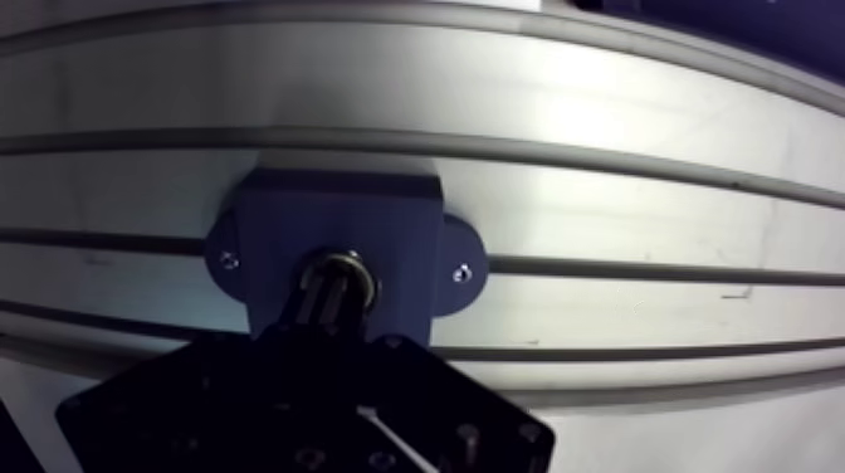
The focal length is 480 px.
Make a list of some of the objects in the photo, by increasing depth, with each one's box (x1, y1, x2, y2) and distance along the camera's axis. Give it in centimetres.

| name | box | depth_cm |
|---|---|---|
| metal ring | [301, 250, 378, 311] | 17.2 |
| blue mounting block | [205, 169, 489, 345] | 17.6 |

